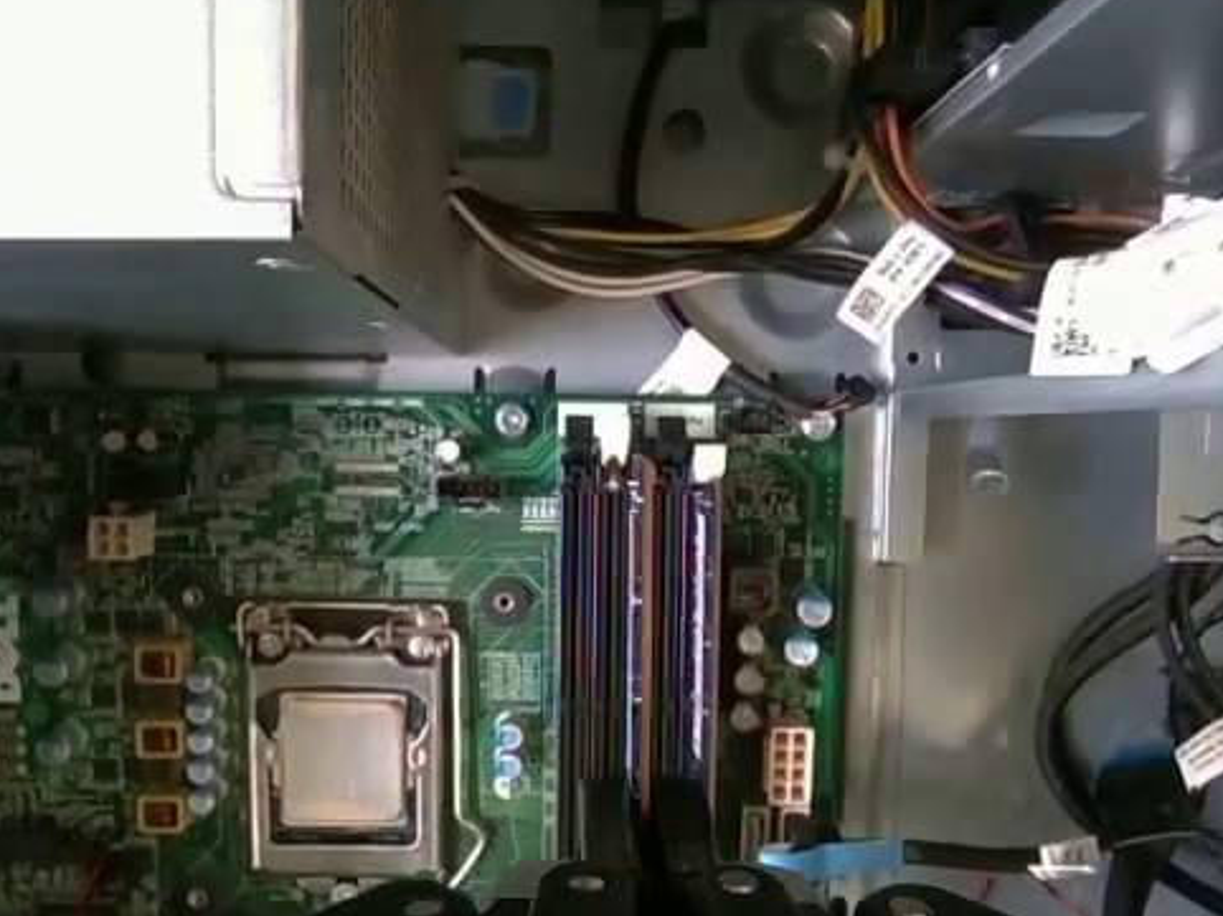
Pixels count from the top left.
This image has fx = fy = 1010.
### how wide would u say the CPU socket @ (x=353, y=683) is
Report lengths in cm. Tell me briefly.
Side to side, the width of the CPU socket @ (x=353, y=683) is about 4.9 cm.

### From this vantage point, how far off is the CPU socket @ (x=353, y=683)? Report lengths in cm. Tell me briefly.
From the lens, the CPU socket @ (x=353, y=683) is about 23.7 cm away.

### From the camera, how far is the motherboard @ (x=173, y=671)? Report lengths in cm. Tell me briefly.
The camera sees the motherboard @ (x=173, y=671) at a depth of 23.4 cm.

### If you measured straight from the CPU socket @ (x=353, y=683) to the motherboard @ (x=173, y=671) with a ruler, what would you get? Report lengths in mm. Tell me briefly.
The distance separating the CPU socket @ (x=353, y=683) and the motherboard @ (x=173, y=671) is roughly 42 mm.

